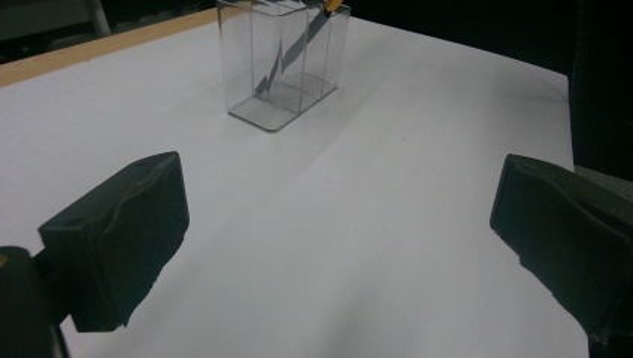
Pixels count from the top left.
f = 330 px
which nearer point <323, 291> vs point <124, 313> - Point <124, 313>
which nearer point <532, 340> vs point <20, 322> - Point <20, 322>
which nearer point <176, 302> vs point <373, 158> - Point <176, 302>
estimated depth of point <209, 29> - 19 inches
